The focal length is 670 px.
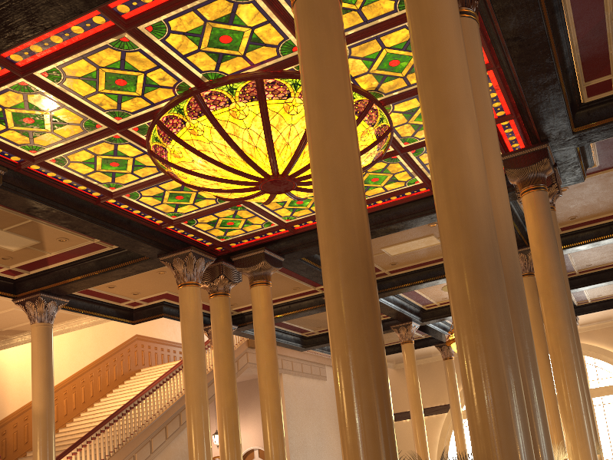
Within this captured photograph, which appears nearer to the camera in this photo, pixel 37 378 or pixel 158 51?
pixel 158 51

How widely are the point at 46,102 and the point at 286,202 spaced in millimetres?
3822

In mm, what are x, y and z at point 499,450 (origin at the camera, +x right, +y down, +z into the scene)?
(1077, 1207, 3470)

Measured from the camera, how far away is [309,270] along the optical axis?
12695 mm

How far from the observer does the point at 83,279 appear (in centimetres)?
1190

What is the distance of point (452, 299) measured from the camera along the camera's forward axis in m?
3.92

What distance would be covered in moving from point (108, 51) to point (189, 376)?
209 inches

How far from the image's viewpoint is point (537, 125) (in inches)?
325

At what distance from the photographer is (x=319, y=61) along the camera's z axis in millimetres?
4808

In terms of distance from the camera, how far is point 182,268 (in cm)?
1103

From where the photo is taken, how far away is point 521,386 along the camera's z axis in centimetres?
366

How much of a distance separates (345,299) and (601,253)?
12.4 metres

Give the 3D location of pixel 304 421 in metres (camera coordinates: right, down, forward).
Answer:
(-0.01, 6.57, 22.46)

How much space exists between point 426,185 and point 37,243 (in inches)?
239

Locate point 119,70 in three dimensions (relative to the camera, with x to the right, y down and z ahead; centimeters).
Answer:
(-183, -153, 713)

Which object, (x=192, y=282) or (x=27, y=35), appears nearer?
(x=27, y=35)

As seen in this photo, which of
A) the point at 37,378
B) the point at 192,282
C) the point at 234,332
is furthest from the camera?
the point at 234,332

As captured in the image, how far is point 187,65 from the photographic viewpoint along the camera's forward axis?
714 centimetres

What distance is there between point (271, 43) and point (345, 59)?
85.8 inches

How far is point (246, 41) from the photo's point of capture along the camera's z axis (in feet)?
22.5

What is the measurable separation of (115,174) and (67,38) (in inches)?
106

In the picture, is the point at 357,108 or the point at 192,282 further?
the point at 192,282

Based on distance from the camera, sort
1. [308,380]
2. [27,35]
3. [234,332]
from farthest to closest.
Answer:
[308,380]
[234,332]
[27,35]
